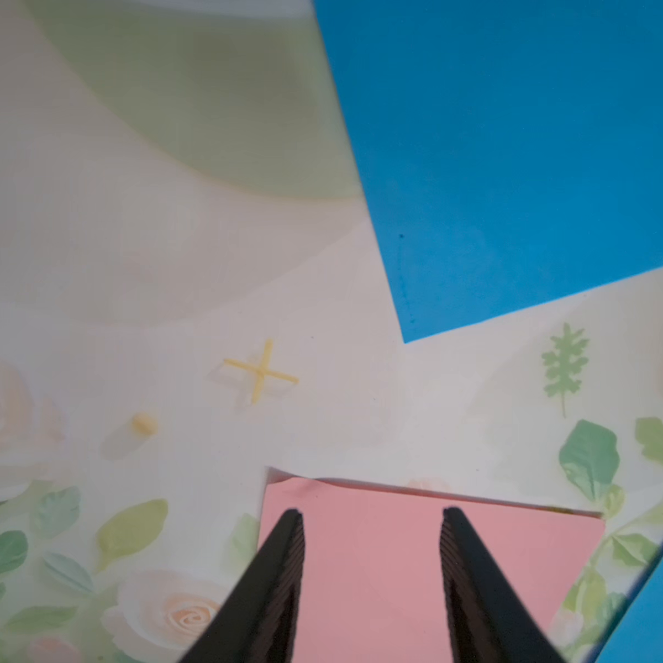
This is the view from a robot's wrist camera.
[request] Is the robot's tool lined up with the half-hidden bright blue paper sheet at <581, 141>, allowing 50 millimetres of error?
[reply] no
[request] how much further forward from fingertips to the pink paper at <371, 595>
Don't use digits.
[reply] sixty-seven millimetres
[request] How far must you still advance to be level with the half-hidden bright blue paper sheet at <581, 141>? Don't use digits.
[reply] eighty-four millimetres
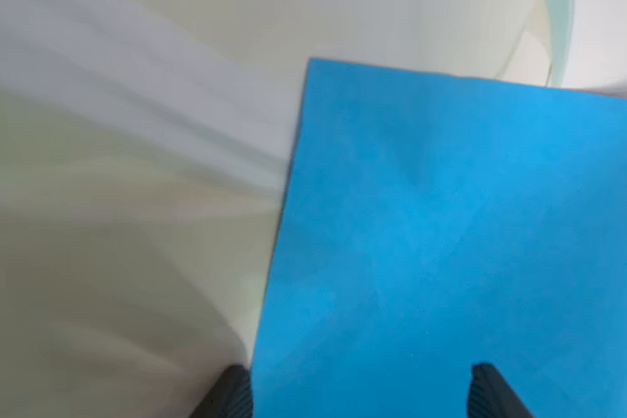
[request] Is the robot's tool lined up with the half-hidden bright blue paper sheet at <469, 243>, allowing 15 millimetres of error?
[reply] no
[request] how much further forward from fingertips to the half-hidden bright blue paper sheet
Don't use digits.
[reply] thirty-two millimetres
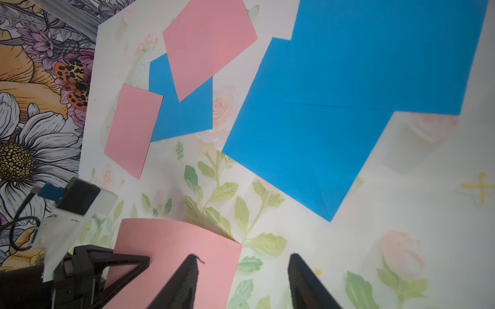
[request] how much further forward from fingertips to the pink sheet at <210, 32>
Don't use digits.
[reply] three hundred forty-seven millimetres
